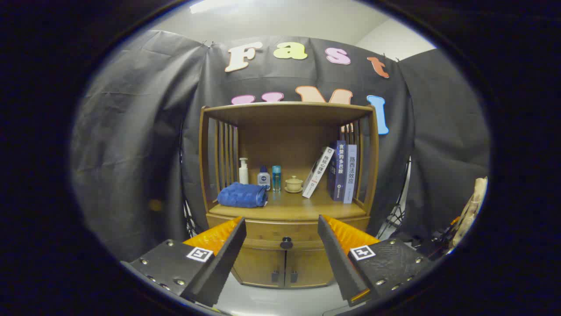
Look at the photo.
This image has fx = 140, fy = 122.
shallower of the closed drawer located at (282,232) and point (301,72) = closed drawer located at (282,232)
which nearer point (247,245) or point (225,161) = point (247,245)
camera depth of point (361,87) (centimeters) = 69.7
